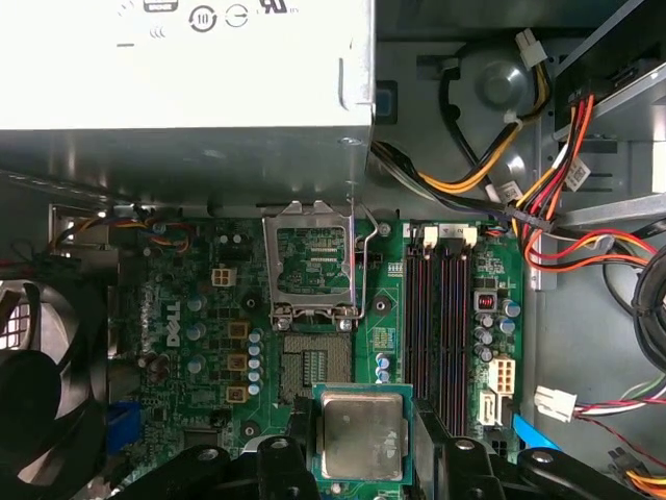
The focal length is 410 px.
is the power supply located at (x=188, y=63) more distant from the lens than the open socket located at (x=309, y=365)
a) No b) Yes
a) No
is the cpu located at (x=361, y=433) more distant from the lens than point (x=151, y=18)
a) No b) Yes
b) Yes
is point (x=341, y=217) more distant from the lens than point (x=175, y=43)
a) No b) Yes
b) Yes
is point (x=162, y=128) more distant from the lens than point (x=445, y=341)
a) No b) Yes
a) No
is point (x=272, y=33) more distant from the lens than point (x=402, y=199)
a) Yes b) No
b) No
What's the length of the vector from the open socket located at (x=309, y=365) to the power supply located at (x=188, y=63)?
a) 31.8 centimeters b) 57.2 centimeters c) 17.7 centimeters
c) 17.7 centimeters
